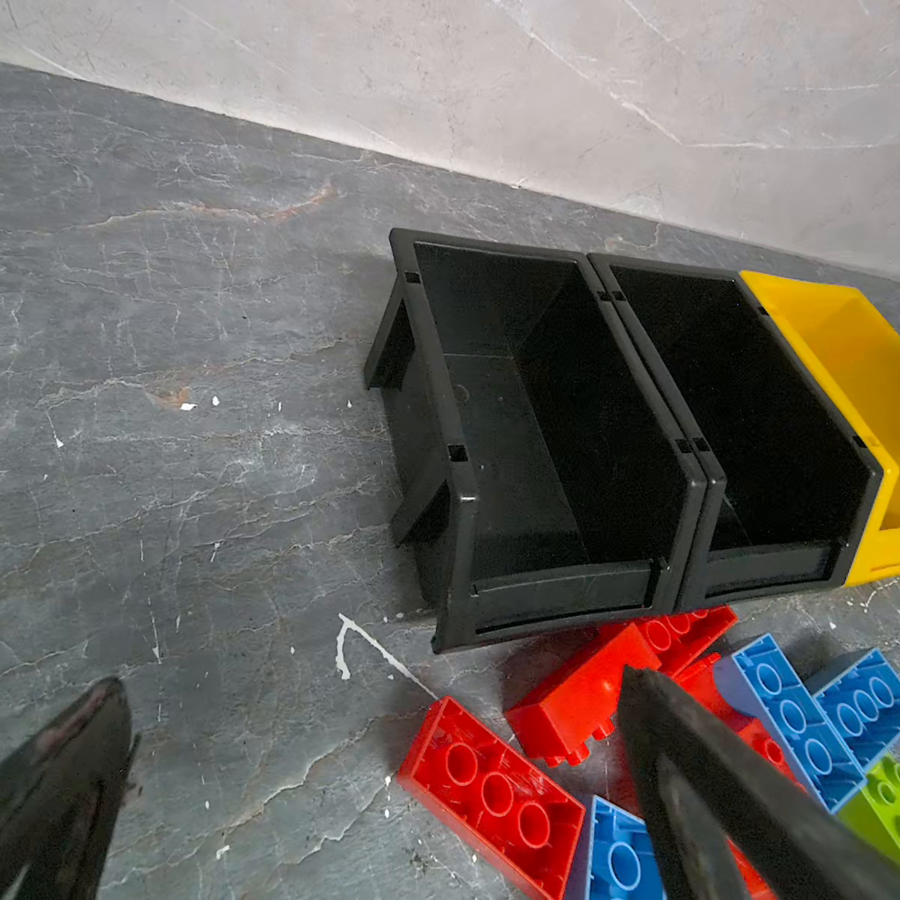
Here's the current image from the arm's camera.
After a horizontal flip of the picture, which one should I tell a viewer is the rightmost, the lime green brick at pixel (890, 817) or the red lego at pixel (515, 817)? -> the red lego
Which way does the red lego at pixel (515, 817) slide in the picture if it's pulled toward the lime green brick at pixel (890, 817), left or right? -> right
